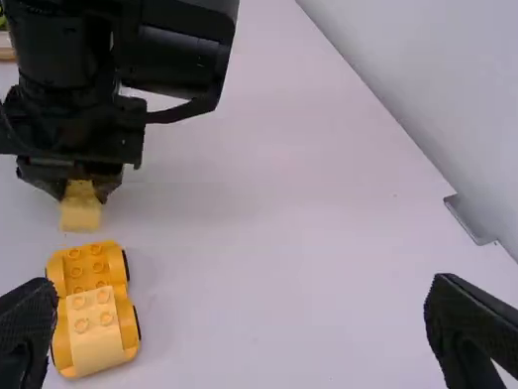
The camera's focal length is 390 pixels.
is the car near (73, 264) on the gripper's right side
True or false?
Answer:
False.
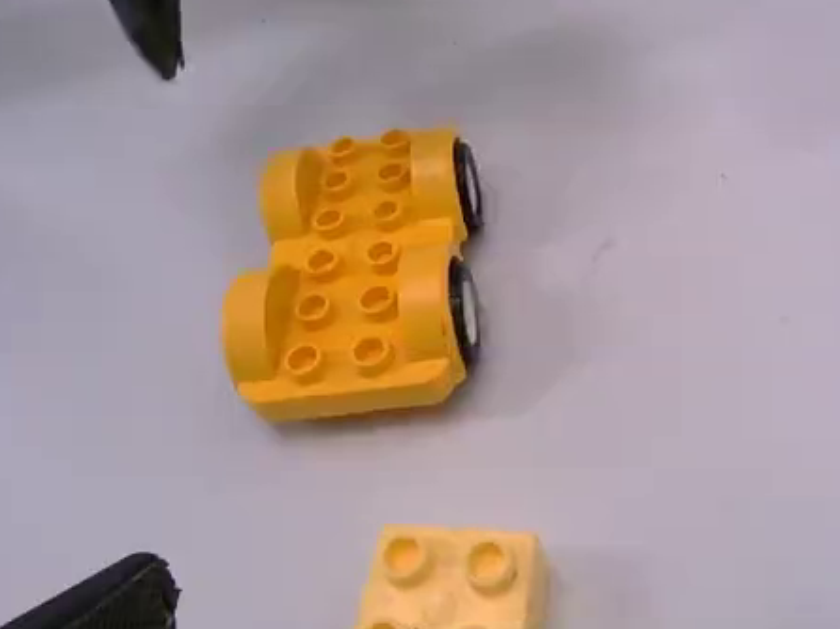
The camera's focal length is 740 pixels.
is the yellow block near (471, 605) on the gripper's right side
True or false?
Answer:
False.
